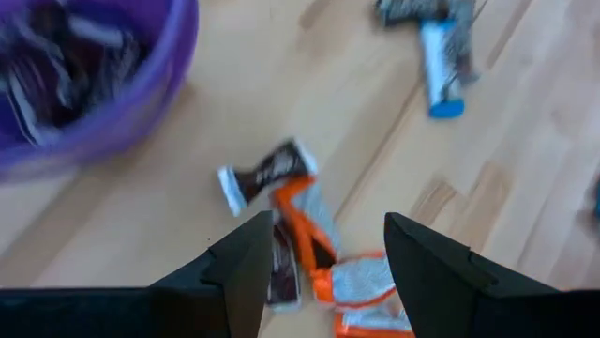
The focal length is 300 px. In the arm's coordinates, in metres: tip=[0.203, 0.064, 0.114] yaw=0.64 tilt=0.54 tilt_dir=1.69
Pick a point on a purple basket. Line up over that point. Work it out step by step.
Purple basket: at (117, 125)
Spot straight below the gripper: (269, 215)
Gap right in the image ~ -0.075 m
Gap up in the image ~ 0.036 m
Image right, in the arm's axes = (cos(yaw), sin(yaw)) = (cos(0.64), sin(0.64)) = (0.802, 0.597)
Image up, in the arm's axes = (-sin(yaw), cos(yaw)) = (-0.597, 0.802)
Move = gap right * image right + gap up * image up = -0.075 * (0.802, 0.597) + 0.036 * (-0.597, 0.802) = (-0.082, -0.016) m
Target = tip + move = (0.203, 0.064) + (-0.082, -0.016) = (0.121, 0.048) m
Length of the move = sqrt((-0.082)**2 + (-0.016)**2) = 0.084 m
Lined up to begin with (within 0.02 m)? 0.084 >= 0.02, so no
